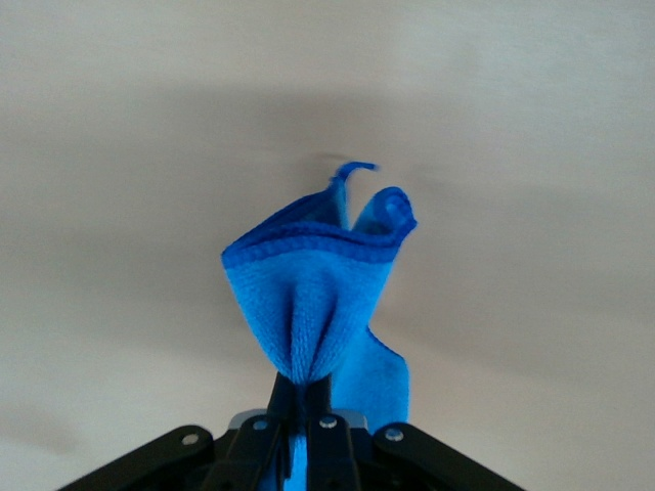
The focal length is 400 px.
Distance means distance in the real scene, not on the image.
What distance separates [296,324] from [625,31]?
25.9cm

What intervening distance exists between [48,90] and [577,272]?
437 mm

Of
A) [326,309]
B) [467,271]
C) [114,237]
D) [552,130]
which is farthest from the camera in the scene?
[114,237]

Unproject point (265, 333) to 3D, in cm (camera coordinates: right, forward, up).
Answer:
(-2.4, 14.9, -3.3)

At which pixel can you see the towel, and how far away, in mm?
(318, 297), 144 mm

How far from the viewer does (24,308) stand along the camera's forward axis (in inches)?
16.40

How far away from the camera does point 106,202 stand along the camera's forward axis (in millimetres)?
346

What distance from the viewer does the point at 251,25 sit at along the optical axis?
270mm

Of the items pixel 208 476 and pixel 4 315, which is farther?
pixel 4 315

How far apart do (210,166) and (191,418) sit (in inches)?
11.08

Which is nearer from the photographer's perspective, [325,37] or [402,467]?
[402,467]

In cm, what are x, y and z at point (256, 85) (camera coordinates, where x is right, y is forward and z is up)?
(-5.3, 28.4, 11.7)

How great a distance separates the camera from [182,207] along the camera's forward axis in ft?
1.095

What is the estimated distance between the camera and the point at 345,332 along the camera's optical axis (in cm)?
14.7

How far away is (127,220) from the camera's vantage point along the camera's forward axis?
350 mm

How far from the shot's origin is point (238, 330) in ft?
1.219

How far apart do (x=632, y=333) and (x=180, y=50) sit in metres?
0.401

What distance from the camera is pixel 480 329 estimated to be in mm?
325
